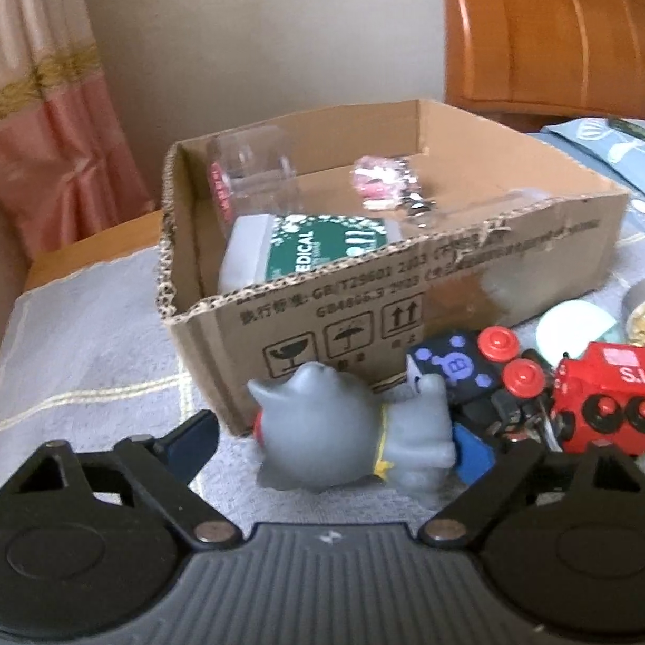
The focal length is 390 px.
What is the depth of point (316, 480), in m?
0.13
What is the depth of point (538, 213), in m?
0.15
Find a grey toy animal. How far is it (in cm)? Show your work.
Location: (324, 431)
Edges: (257, 421), (453, 442)
Span in the image = √((453 - 257)² + (442 - 421)²) = 197 px
True span ≈ 6.7 cm
Distance = focal length × true span / span in the image = 390 × 6.7 / 197 = 13.3 cm
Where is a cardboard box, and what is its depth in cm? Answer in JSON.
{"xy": [508, 260], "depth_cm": 16.3}
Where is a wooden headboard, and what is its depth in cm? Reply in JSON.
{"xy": [540, 46], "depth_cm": 61.5}
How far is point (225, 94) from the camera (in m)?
0.72
